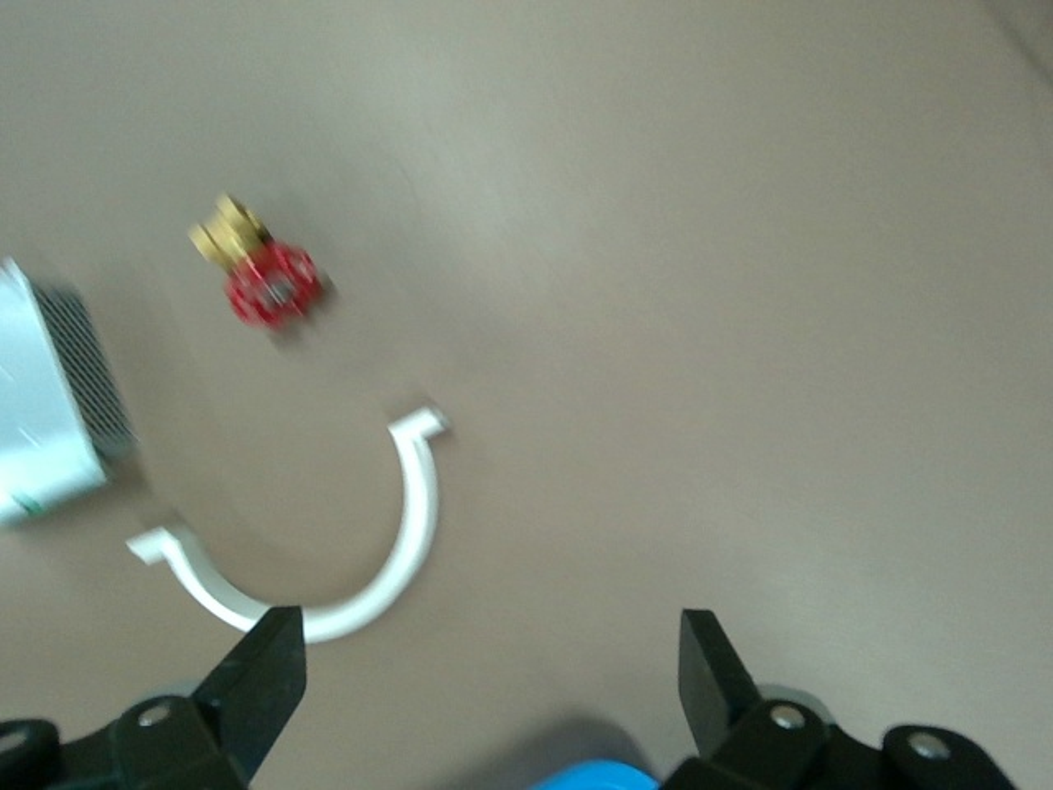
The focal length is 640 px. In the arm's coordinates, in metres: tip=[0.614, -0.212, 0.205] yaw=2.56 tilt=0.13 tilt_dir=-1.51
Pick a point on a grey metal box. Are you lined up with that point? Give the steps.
Grey metal box: pixel (50, 413)
Going straight down, the gripper lands at: (542, 513)
Gap right in the picture ≈ -0.278 m
Gap up in the picture ≈ 0.063 m
Picture right, in the arm's axes = (cos(yaw), sin(yaw)) = (cos(2.56), sin(2.56)) = (-0.836, 0.549)
Picture up, in the arm's axes = (-sin(yaw), cos(yaw)) = (-0.549, -0.836)
Move = gap right * picture right + gap up * picture up = -0.278 * (-0.836, 0.549) + 0.063 * (-0.549, -0.836) = (0.198, -0.205) m
Goal = tip + move = (0.614, -0.212) + (0.198, -0.205) = (0.812, -0.417) m
Distance to move = sqrt(0.198^2 + (-0.205)^2) = 0.285 m
Lined up (within 0.02 m)? 0.285 >= 0.02, so no
